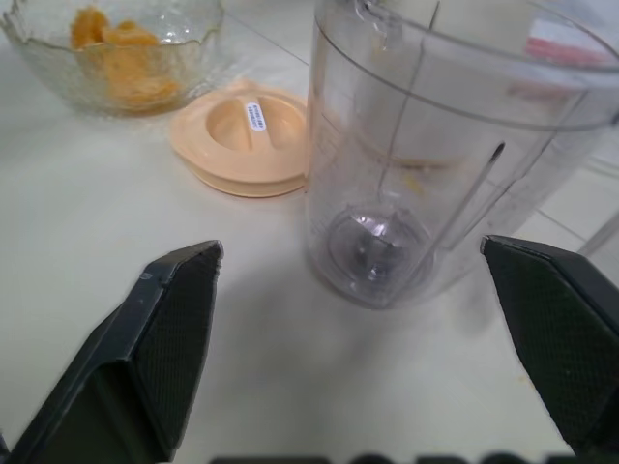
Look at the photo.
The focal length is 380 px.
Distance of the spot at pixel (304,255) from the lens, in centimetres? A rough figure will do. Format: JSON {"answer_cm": 26}
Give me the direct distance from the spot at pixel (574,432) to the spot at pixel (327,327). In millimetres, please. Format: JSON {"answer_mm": 161}
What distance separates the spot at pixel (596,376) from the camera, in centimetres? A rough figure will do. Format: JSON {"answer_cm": 6}
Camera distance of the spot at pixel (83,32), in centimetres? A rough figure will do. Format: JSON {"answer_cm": 34}
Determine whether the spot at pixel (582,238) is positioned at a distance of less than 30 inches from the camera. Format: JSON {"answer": true}
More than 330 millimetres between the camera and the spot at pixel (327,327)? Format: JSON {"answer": false}
